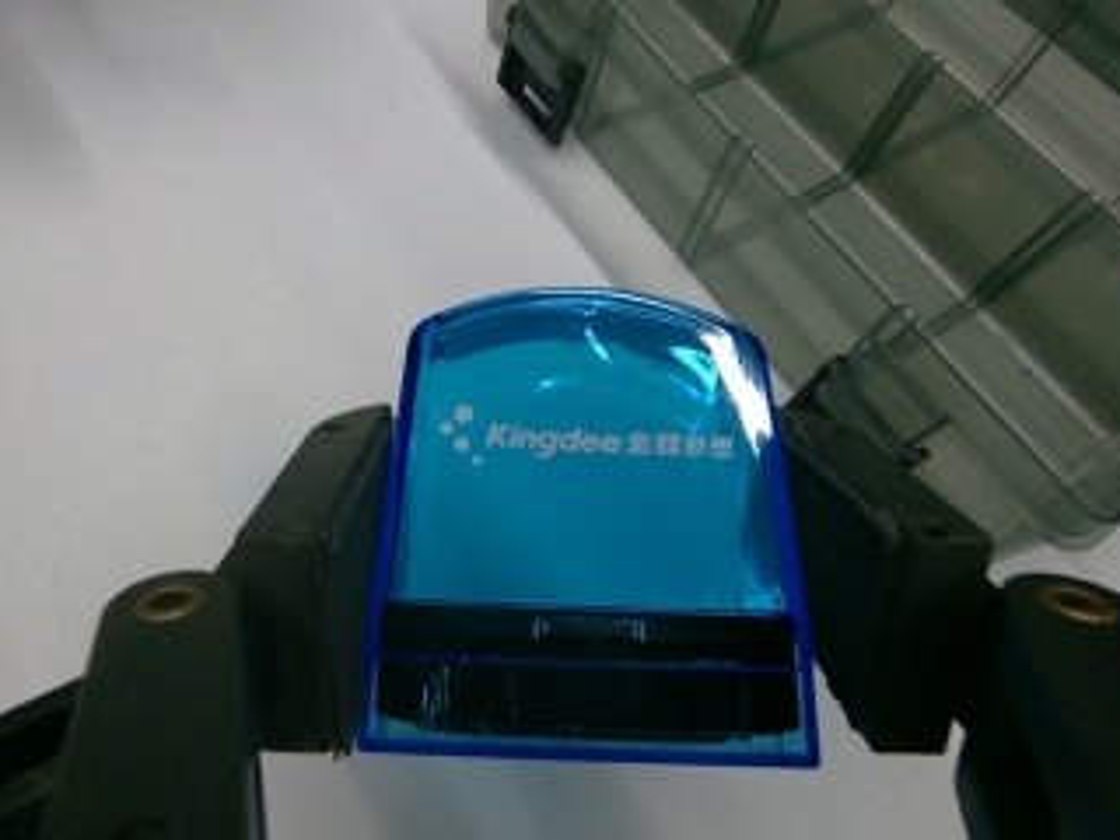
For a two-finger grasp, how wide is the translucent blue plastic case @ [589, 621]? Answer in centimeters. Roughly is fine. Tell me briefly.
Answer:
The translucent blue plastic case @ [589, 621] has a width of 4 centimeters.
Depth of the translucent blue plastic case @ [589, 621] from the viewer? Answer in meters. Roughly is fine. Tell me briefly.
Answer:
Along the camera's viewing axis, the translucent blue plastic case @ [589, 621] is 0.08 meters out.
